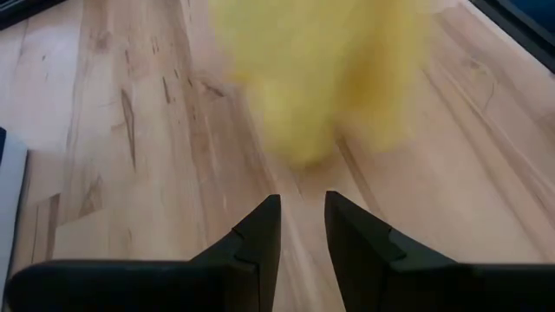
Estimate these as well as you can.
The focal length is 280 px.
Relative to the camera, is the surface at (89, 23) farther off than the surface at (334, 290)?
Answer:
Yes.
Relative to the camera, is the surface at (532, 54) farther off than the surface at (496, 160)?
Answer:
Yes.
Relative to the camera, is the surface at (389, 218) farther off than the surface at (446, 94)?
Answer:
No.
What's the 3D distance the surface at (496, 160) to the surface at (446, 94), in centimeters? Round it. Tell me briefly.
Answer:
Looks like 5 centimetres.
